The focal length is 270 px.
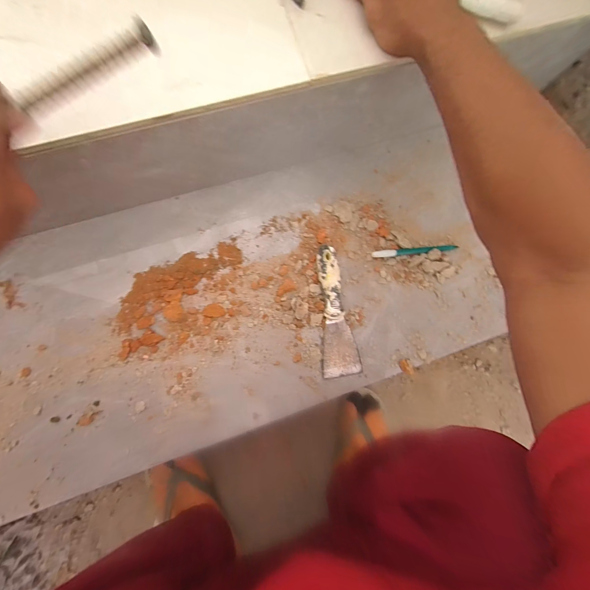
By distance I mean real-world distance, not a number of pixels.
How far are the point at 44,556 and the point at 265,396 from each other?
0.522 m

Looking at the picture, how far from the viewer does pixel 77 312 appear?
15.32 inches

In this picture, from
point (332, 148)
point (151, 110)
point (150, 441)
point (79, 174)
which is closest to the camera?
point (151, 110)

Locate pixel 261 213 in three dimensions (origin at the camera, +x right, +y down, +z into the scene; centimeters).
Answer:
(-5.4, -12.8, 42.8)

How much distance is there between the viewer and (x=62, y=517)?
50.3 cm

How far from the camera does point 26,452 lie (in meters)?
0.358

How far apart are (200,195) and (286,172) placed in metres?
0.140

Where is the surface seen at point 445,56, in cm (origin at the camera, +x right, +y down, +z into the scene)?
(13.4, -21.2, 24.1)

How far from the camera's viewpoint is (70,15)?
282 millimetres

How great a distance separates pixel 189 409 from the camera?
0.380 metres

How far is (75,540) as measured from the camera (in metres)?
0.500

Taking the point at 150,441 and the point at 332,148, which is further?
the point at 332,148

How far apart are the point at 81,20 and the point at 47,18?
0.109ft

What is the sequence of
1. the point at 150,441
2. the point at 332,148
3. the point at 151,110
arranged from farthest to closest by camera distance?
the point at 332,148 → the point at 150,441 → the point at 151,110

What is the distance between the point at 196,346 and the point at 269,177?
28.6 centimetres

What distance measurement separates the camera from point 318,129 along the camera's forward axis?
372 millimetres

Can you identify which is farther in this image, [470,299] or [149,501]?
[149,501]

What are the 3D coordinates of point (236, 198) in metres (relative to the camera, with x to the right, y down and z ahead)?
(-0.092, -0.153, 0.429)

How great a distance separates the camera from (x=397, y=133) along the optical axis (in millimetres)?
444

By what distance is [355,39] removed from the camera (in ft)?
0.989

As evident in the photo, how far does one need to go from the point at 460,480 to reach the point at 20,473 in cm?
51.2

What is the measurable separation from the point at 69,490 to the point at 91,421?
9.0cm

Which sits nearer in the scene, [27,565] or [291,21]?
[291,21]
